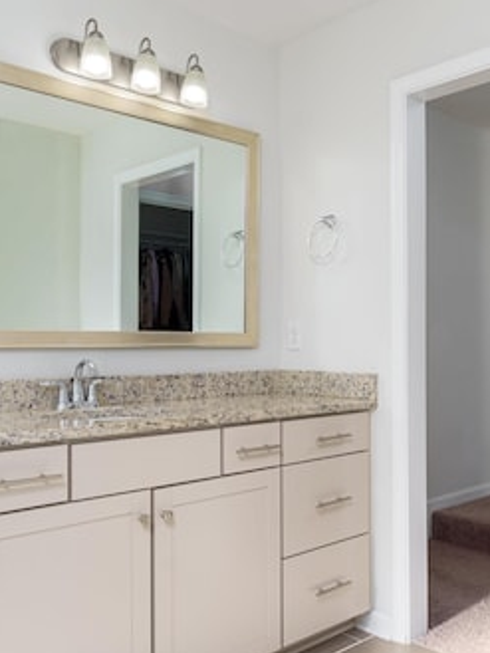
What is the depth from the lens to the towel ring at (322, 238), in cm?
277.9
